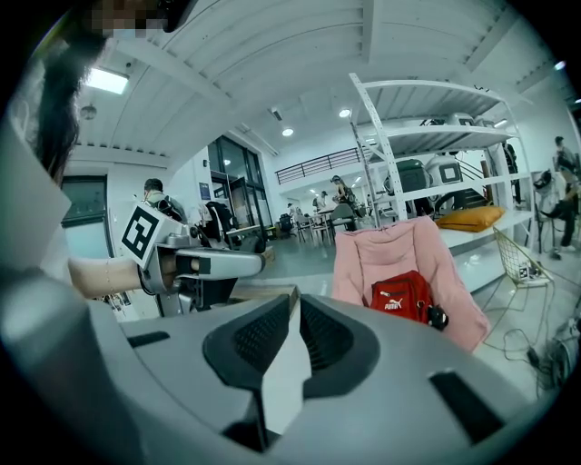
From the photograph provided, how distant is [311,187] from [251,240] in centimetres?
436.9

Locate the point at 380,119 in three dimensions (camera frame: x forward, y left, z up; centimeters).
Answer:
(105.5, -90.0, 114.9)

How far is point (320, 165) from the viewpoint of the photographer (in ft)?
18.557

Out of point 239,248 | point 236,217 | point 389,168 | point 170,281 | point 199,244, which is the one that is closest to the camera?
point 170,281

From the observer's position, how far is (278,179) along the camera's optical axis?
624.9 cm

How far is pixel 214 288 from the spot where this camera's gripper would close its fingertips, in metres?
0.129

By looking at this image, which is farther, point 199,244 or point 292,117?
point 292,117

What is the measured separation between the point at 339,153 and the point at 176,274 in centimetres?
650.1

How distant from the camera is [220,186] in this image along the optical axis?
3.964 meters

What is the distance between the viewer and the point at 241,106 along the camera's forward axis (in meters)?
1.376

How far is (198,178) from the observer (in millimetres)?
2775

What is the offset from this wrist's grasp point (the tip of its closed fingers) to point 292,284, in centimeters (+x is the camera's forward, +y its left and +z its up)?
(148.4, 1.1, -61.1)

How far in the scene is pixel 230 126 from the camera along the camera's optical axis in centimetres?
165.4

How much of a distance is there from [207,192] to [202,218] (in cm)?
86.0

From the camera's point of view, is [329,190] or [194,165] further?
[329,190]

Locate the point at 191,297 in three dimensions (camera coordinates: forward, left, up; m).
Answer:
(0.141, 0.132, -0.087)

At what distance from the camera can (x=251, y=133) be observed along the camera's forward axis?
14.831 ft

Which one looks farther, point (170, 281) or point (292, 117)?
point (292, 117)

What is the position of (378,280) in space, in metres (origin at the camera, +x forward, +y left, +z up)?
(0.699, -0.486, -0.293)

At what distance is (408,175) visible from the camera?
0.779 metres

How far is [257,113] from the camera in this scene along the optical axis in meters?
1.563

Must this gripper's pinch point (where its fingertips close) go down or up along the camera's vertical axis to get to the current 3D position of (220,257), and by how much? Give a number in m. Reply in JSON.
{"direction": "up", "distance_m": 0.021}

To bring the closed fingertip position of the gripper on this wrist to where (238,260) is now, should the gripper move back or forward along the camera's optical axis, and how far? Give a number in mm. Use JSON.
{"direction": "forward", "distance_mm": 47}

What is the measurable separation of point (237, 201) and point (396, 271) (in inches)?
171.09

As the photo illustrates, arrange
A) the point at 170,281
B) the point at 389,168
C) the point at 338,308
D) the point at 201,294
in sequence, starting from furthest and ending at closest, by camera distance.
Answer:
the point at 389,168
the point at 201,294
the point at 170,281
the point at 338,308

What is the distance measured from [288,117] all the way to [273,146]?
1706 mm

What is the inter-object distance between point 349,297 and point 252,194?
212.49 inches
